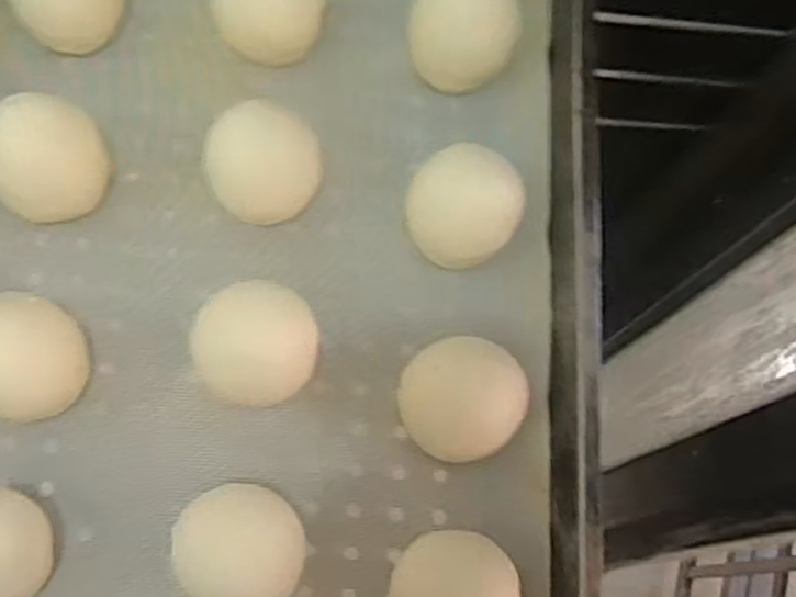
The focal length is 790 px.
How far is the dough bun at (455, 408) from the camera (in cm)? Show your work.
Edge pixels: (396, 398), (531, 398)
Real size ≈ 7.3 cm
Size in pixels = 531 - 396 = 135 px
Distance from the camera = focal length * real size / size in pixels = 790 * 7.3 / 135 = 42.7 cm
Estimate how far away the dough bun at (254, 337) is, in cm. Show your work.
Edge pixels: (188, 344), (319, 344)
Real size ≈ 7.3 cm
Size in pixels = 319 - 188 = 131 px
Distance from the camera = focal length * real size / size in pixels = 790 * 7.3 / 131 = 44.0 cm
